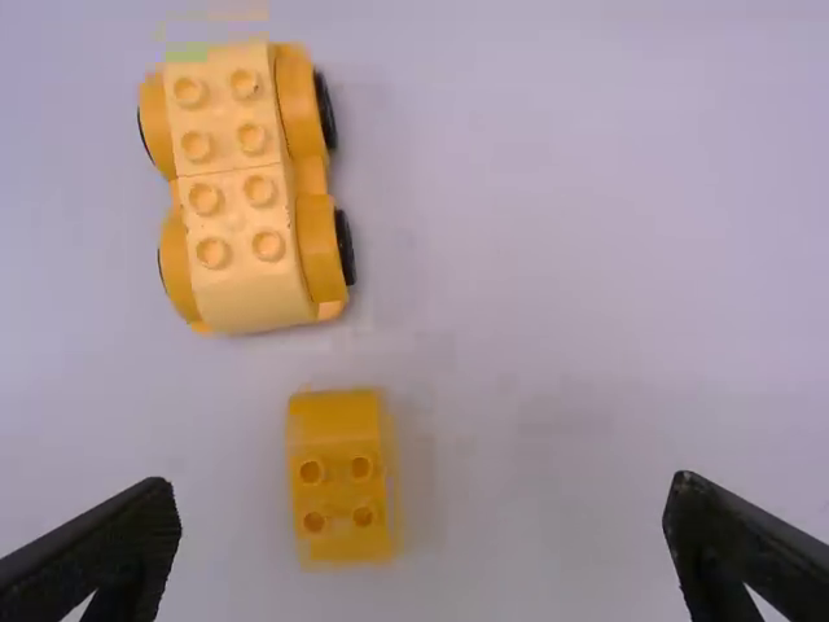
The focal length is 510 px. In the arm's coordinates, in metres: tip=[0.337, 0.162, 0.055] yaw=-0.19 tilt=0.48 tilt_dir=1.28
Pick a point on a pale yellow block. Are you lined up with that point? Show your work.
Pale yellow block: at (223, 110)
Spot straight below the gripper: (407, 417)
Offset right in the image ≈ -0.055 m
Offset up in the image ≈ 0.098 m
Image right, in the arm's axes = (cos(yaw), sin(yaw)) = (cos(-0.19), sin(-0.19)) = (0.982, -0.189)
Image up, in the arm's axes = (-sin(yaw), cos(yaw)) = (0.189, 0.982)
Move = offset right × image right + offset up × image up = -0.055 × (0.982, -0.189) + 0.098 × (0.189, 0.982) = (-0.035, 0.107) m
New position = tip + move = (0.337, 0.162) + (-0.035, 0.107) = (0.302, 0.269) m
Length of the move = √((-0.035)² + 0.107²) = 0.113 m
Lined up (within 0.02 m)? 0.113 ≥ 0.02, so no
